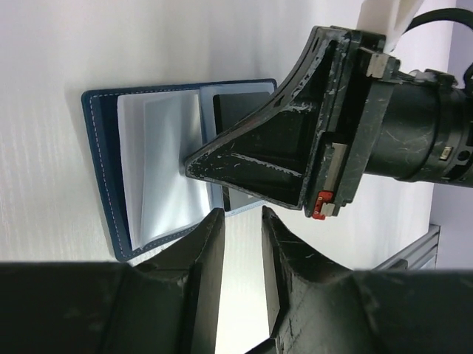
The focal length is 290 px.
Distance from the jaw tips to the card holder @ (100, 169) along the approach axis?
2.8 centimetres
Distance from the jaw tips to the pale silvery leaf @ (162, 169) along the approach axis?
4.6 centimetres
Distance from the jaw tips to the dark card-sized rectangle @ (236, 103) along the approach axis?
10.3 centimetres
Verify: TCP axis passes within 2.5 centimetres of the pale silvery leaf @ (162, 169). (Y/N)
N
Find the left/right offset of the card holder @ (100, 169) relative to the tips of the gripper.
8.3 centimetres left
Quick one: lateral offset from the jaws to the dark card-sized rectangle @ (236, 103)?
0.5 centimetres left
